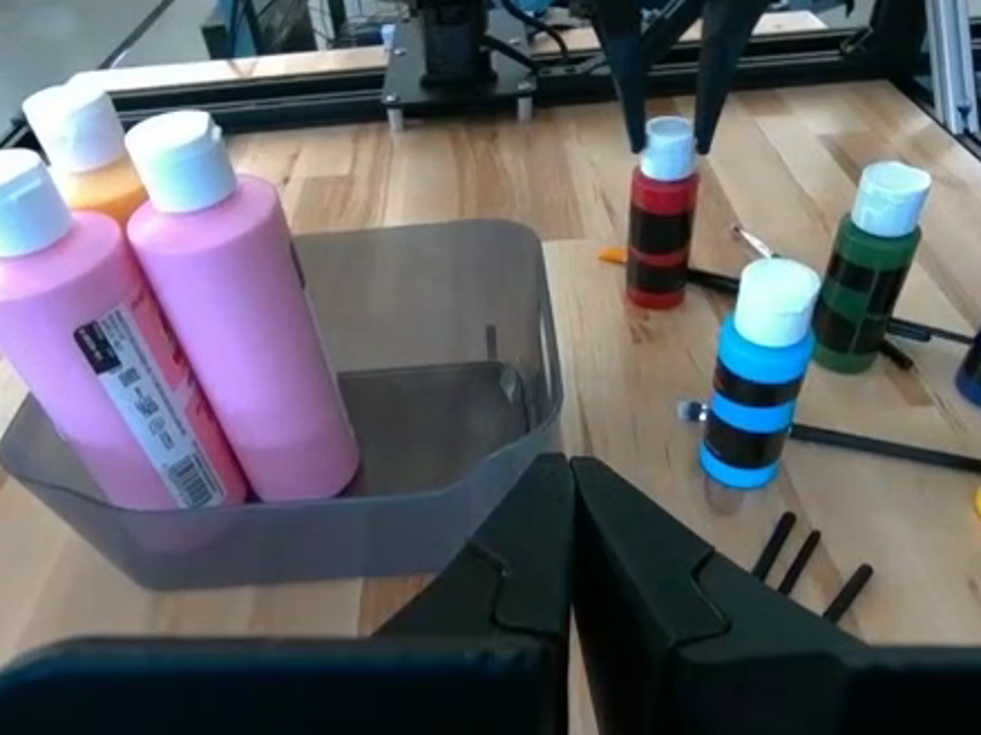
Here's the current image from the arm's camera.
From the camera's point of view, is the blue black-banded bottle at (765,333) or the small red bottle at (667,179) farther away? Answer in a sentence.
The small red bottle is further away.
What would a ruler say the small red bottle at (667,179) is, lengthwise? Tell me briefly.
Roughly 4 inches.
For the log: distance between the small red bottle at (667,179) and the blue black-banded bottle at (765,333)? Tell me briefly.
Estimated: 5 inches.
